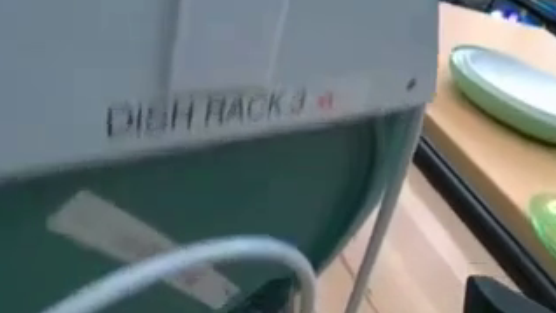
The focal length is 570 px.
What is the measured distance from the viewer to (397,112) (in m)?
0.181

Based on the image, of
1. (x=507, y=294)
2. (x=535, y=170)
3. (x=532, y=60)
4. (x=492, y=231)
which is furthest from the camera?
(x=532, y=60)

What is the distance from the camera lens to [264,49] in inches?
4.83

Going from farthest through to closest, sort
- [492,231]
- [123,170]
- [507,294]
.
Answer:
[492,231]
[123,170]
[507,294]

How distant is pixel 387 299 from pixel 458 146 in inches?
12.58

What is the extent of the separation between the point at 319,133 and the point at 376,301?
0.234 meters

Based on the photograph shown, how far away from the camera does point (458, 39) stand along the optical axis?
1.053 metres

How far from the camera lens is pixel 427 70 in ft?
0.570

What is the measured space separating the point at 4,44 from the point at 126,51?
0.79 inches

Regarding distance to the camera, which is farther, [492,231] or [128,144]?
[492,231]

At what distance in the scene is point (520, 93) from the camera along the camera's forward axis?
773 millimetres

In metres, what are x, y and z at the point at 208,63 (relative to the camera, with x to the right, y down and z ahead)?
(-0.013, -0.018, 0.115)

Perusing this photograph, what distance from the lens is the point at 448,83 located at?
821mm

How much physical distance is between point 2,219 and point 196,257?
0.043 metres

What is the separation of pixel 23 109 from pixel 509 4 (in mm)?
3547

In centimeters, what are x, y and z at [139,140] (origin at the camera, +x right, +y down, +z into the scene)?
(-2.7, -0.3, 11.4)

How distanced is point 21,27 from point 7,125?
1.6 centimetres

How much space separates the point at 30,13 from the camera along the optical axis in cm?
9.3

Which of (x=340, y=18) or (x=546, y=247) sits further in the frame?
(x=546, y=247)

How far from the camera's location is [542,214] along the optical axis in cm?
55.1

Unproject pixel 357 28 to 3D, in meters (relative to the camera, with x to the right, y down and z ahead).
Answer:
(0.020, -0.031, 0.142)

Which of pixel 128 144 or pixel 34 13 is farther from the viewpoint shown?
pixel 128 144

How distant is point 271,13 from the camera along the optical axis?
0.391ft
